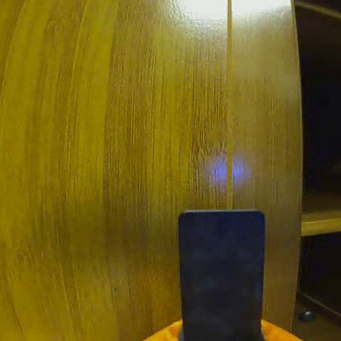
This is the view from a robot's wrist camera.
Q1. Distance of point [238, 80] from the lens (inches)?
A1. approximately 5.9 inches

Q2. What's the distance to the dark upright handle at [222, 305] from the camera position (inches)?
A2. approximately 4.1 inches

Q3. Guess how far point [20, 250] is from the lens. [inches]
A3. approximately 5.4 inches

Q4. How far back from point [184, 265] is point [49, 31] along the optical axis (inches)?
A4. approximately 1.2 inches

